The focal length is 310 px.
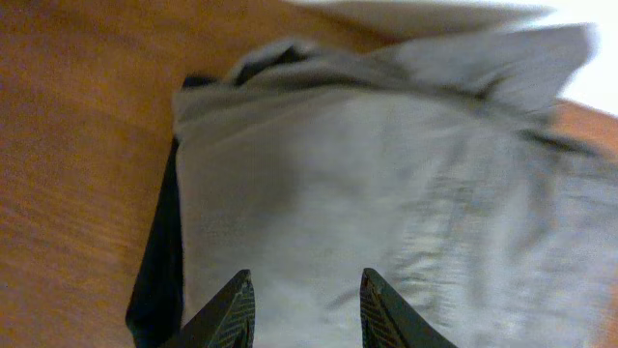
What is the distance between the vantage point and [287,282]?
23.6cm

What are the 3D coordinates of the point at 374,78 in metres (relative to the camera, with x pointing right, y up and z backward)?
(0.052, 0.080, -0.260)

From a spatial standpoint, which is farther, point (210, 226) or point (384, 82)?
point (384, 82)

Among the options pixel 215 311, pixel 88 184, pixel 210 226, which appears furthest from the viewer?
pixel 88 184

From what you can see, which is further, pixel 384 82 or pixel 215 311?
pixel 384 82

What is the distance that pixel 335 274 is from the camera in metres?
0.24

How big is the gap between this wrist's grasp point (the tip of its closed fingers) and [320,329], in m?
0.17

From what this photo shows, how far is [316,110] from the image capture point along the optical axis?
246 mm

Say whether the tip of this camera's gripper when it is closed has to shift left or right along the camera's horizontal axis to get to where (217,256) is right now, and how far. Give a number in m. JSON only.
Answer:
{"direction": "left", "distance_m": 0.068}

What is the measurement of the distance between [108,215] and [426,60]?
29.1 cm

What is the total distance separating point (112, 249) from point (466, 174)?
11.83 inches

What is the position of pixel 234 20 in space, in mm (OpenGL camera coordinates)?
(-69, 139, -282)

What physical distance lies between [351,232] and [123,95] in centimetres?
22.6

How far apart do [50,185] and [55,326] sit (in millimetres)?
111

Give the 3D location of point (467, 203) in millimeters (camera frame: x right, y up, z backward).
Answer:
(133, -24, -265)

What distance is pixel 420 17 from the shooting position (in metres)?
0.26

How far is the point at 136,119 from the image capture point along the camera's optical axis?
266mm

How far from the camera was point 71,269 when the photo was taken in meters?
0.25

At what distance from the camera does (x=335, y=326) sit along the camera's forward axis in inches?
9.39

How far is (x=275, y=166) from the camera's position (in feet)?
0.79

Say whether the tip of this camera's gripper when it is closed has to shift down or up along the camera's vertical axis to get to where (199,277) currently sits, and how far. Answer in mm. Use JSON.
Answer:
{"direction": "down", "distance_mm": 42}

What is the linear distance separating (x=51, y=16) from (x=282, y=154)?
0.806 feet

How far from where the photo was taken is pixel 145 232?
25.4 cm

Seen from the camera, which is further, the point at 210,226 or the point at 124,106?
the point at 124,106

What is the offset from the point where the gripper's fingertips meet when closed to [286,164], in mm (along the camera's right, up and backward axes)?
(-18, 41, -146)

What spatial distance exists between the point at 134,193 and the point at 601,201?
1.316ft

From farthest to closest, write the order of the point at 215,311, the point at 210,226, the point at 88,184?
the point at 88,184, the point at 210,226, the point at 215,311
